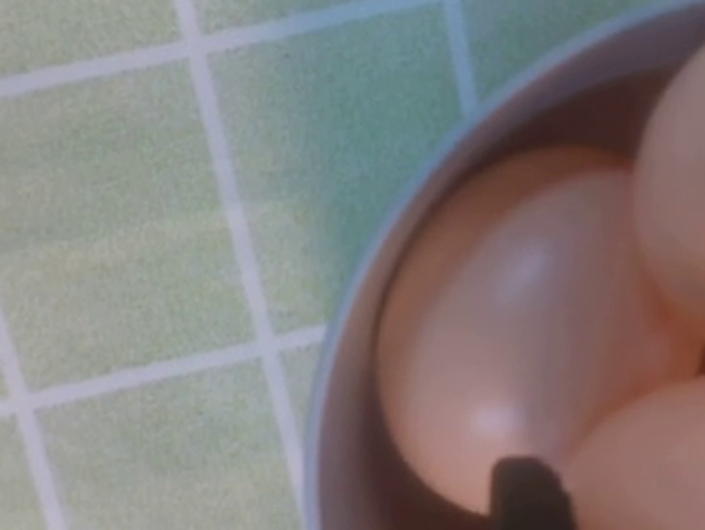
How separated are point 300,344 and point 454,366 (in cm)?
4.4

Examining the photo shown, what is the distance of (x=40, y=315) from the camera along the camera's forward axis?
18.6cm

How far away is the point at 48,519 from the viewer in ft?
0.62

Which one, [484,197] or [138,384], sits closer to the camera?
[484,197]

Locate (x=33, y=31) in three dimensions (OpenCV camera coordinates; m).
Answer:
(-0.049, -0.036, 0.181)

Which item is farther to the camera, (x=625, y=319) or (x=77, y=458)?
(x=77, y=458)

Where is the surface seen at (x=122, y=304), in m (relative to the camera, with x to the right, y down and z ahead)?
(-0.037, 0.006, 0.186)

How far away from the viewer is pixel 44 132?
0.18 m

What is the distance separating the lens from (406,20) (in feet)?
0.60

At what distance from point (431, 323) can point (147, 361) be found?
0.06 m

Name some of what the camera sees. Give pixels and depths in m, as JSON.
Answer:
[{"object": "bowl", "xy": [347, 483], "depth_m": 0.159}]

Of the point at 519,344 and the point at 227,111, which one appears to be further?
the point at 227,111

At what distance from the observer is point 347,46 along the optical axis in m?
0.18

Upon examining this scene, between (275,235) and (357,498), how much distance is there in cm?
4.8

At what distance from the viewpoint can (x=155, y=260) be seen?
186 millimetres

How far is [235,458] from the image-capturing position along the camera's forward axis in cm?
19.0

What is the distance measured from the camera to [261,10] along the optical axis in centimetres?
18.3

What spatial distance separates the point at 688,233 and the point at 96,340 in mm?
98
